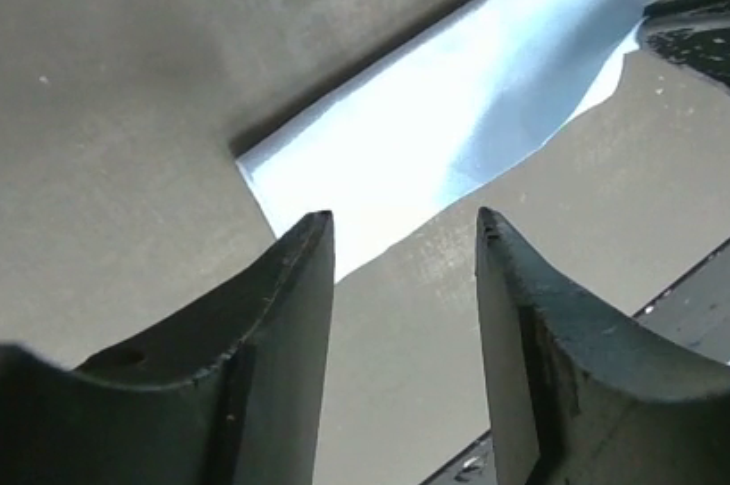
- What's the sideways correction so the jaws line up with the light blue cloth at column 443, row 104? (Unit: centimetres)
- Right by 1.2 cm
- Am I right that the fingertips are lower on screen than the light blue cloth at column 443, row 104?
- Yes
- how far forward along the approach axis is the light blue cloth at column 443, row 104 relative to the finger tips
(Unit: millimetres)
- Roughly 67 mm
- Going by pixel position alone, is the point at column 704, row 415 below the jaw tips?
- Yes
